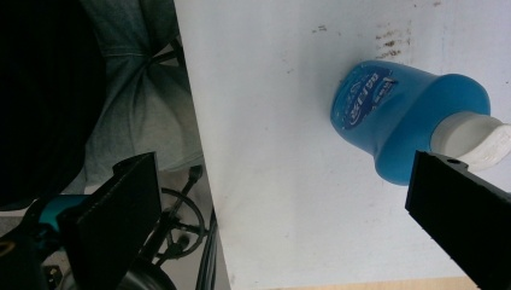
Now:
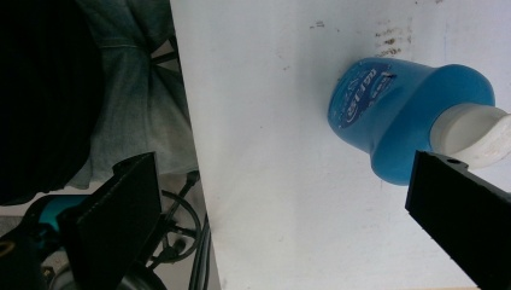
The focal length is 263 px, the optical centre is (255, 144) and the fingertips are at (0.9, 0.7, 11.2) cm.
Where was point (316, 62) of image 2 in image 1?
[319, 65]
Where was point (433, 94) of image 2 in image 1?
[433, 103]
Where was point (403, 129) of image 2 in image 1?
[405, 135]
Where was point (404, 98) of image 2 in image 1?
[406, 105]
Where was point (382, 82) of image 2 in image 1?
[384, 87]
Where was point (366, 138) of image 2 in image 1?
[370, 141]
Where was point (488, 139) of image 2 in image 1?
[484, 146]
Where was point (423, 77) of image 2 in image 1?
[424, 86]
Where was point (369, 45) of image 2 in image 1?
[370, 47]
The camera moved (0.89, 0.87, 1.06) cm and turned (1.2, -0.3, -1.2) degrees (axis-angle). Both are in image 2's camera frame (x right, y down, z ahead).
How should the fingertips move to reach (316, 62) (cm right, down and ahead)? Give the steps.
In image 1: (319, 65)
Lens distortion: small
With the camera's turn undone = (319, 65) rotated by (-1.2, 0.3, 1.2) degrees = (322, 72)
Disparity in y = 72 - 62 = 10 px
Pixels from centre = 72 - 144 = -72 px
Depth = (focal length * move down - pixels from centre * move ahead) / disparity = (263 * 0.87 - (-72) * 1.06) / 10 = (228.81 - (-76.32)) / 10 = 305.13 / 10 = 30.5 cm
Right of the camera = (x - centre x) * depth / focal length = (316 - 255) * 30.5 / 263 = 7.1 cm
Down from the camera = (y - centre y) * depth / focal length = (62 - 144) * 30.5 / 263 = -9.5 cm
Offset = (right, down, depth) - fingertips = (7.1, -9.5, 30.5) - (0.9, 0.7, 11.2) = (6.2, -10.2, 19.3) cm
Would the fingertips close on that exact spot? no
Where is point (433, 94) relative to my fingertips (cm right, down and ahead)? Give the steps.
In image 1: (433, 103)
Lens distortion: small
With the camera's turn undone = (433, 103) rotated by (-1.2, 0.3, 1.2) degrees = (435, 112)
Disparity in y = 112 - 94 = 18 px
Pixels from centre = 112 - 144 = -32 px
Depth = (focal length * move down - pixels from centre * move ahead) / disparity = (263 * 0.87 - (-32) * 1.06) / 18 = (228.81 - (-33.92)) / 18 = 262.73 / 18 = 14.6 cm
Right of the camera = (x - centre x) * depth / focal length = (433 - 255) * 14.6 / 263 = 9.9 cm
Down from the camera = (y - centre y) * depth / focal length = (94 - 144) * 14.6 / 263 = -2.8 cm
Offset = (right, down, depth) - fingertips = (9.9, -2.8, 14.6) - (0.9, 0.7, 11.2) = (9.0, -3.5, 3.4) cm
Would the fingertips close on that exact spot? no
